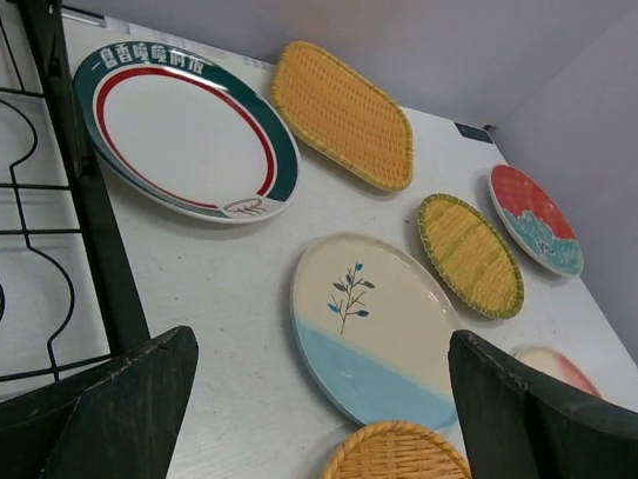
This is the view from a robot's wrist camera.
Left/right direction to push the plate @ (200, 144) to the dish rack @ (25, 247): left.
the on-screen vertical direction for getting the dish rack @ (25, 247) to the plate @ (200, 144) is up
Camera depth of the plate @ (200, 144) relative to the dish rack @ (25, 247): farther.
